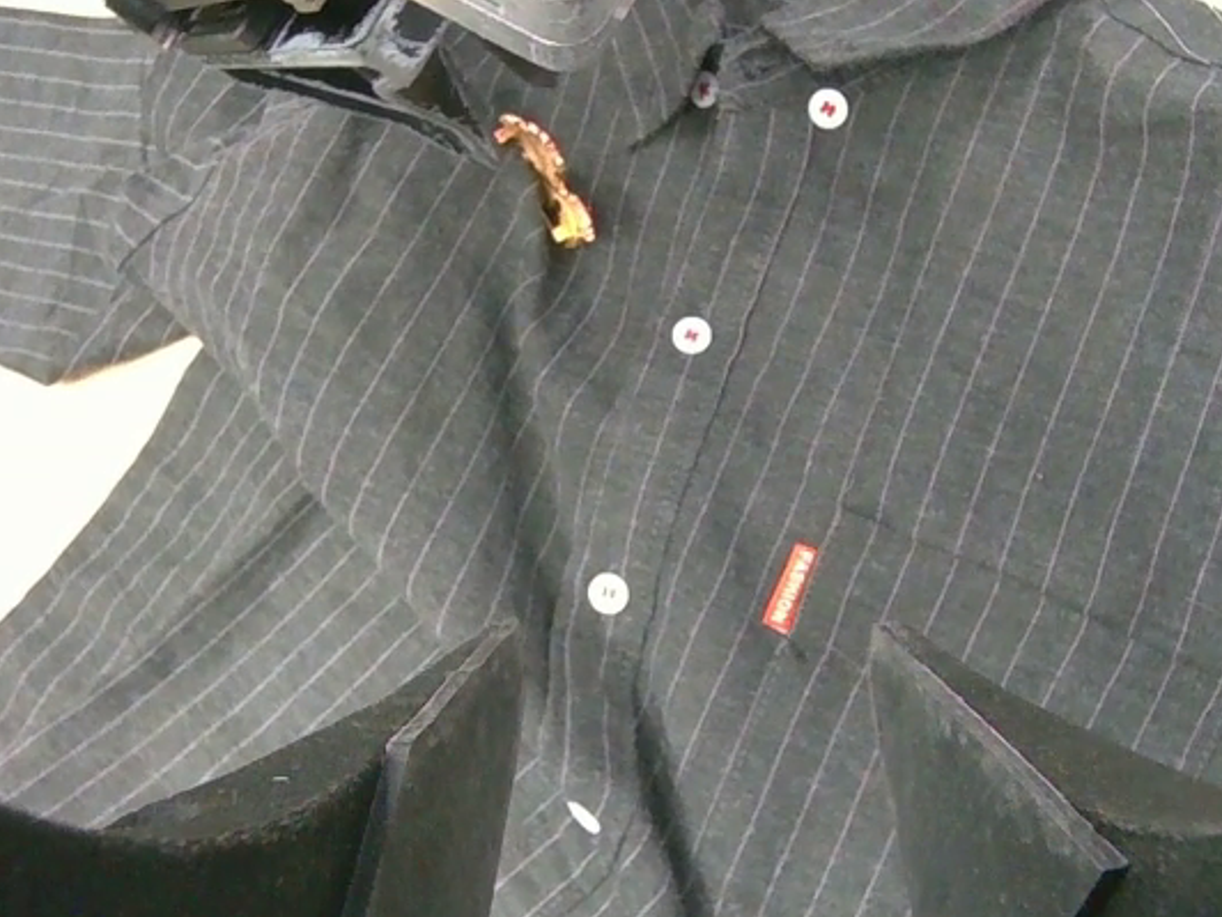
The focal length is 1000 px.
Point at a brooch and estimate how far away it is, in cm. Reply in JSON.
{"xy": [568, 214], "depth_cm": 31.5}
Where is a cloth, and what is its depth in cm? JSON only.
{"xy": [1076, 336], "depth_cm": 26.0}
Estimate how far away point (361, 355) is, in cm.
28.7
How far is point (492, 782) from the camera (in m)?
0.122
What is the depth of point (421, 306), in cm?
29.7
